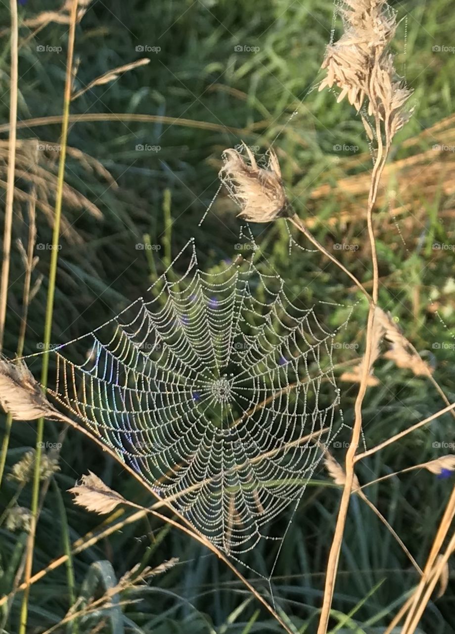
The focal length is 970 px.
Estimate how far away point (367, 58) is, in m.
0.568
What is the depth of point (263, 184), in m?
0.570
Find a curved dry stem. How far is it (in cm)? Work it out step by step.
Location: (326, 253)
Edges: (291, 216), (371, 301)
Apparent size = sqrt((371 - 291)^2 + (301 - 216)^2) = 117 px
Physical size ≈ 7.0 cm
Distance = focal length * physical size / apparent size = 970 * 7.0 / 117 = 58.0 cm
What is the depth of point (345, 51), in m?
0.571
